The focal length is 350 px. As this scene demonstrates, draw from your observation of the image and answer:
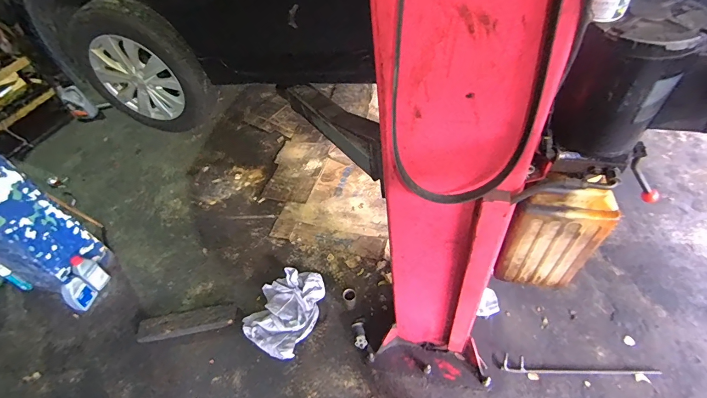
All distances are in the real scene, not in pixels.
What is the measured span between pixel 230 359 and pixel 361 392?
24.58 inches

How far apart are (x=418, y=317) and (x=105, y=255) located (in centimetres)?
180.3

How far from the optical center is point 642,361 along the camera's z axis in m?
1.492

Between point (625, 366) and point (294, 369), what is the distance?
1.420m

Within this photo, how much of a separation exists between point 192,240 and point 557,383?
6.612ft

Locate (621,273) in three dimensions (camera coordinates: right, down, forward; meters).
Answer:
(1.340, 0.373, 1.767)

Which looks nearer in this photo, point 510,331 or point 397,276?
point 397,276

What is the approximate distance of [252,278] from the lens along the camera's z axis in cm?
192.8

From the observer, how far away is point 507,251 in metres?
0.908

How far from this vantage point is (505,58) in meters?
0.522

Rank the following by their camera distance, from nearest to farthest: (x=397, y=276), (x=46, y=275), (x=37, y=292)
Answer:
(x=397, y=276) → (x=46, y=275) → (x=37, y=292)

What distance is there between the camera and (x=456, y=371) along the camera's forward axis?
1.505 metres

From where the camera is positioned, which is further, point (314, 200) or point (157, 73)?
point (314, 200)

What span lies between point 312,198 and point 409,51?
1790mm

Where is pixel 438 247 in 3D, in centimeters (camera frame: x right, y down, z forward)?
(22.7, 13.1, 94.7)

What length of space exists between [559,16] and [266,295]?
5.613 feet

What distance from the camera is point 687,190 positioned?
2087 millimetres

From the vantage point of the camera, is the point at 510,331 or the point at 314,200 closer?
the point at 510,331

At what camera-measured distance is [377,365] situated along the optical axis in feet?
5.130

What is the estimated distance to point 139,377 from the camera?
63.95 inches

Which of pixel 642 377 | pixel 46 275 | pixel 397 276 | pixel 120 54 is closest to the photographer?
pixel 397 276

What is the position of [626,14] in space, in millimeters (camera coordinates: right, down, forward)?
(397, -267, 514)

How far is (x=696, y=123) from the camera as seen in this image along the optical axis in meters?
0.564
